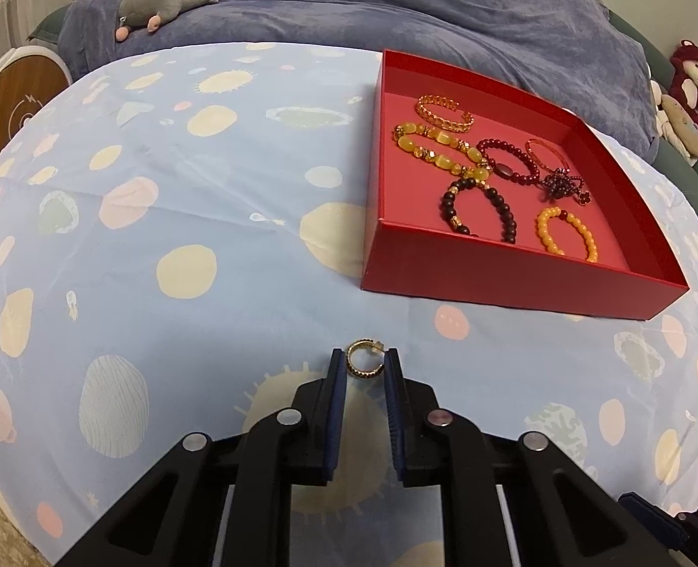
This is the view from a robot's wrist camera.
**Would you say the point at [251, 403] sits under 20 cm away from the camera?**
Yes.

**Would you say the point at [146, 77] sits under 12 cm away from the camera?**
No.

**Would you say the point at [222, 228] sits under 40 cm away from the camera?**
Yes.

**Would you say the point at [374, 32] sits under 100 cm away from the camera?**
Yes.

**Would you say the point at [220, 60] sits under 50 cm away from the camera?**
Yes.

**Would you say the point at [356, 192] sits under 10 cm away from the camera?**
No.

